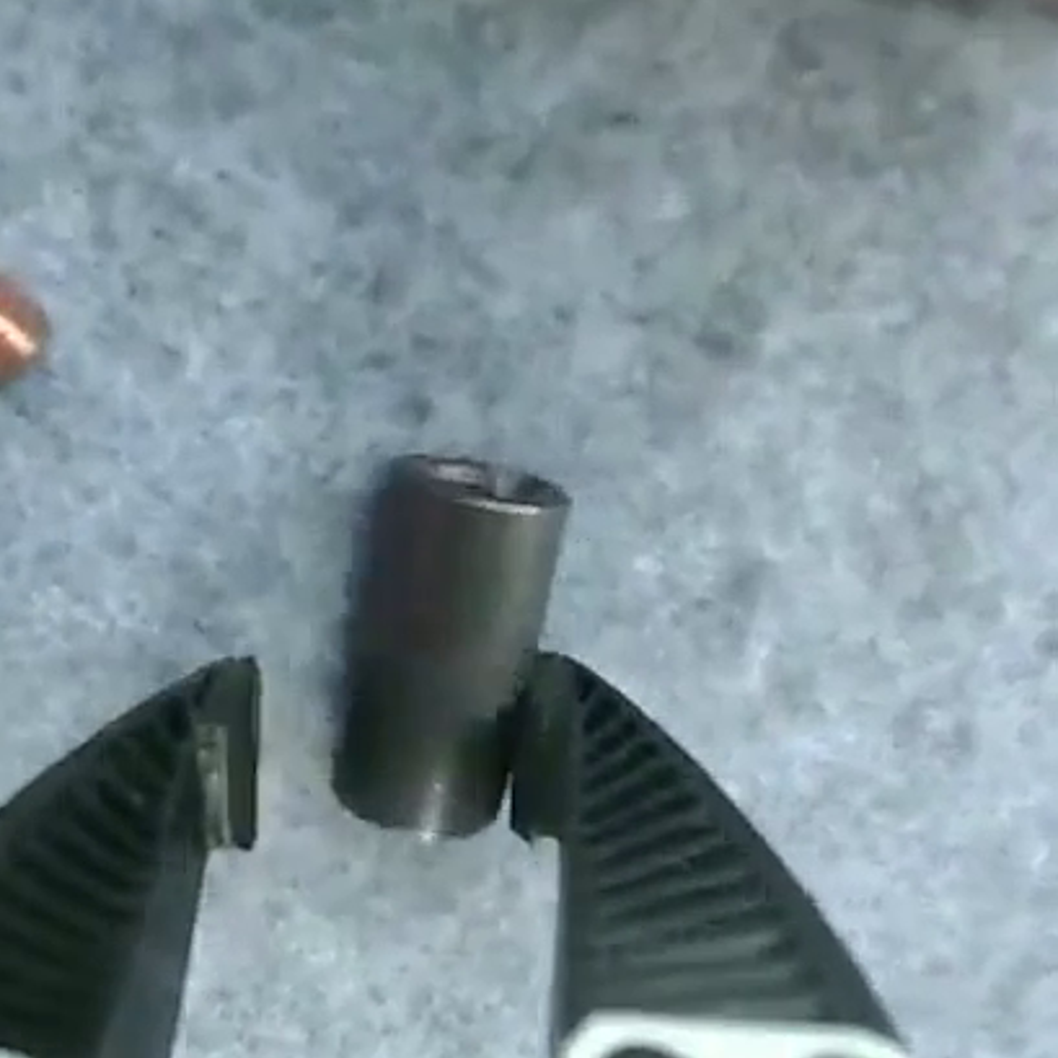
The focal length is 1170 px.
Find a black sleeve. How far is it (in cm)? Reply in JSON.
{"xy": [451, 629], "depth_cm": 10.6}
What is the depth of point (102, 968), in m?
0.08
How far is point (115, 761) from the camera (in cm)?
10.4
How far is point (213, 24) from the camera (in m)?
0.10
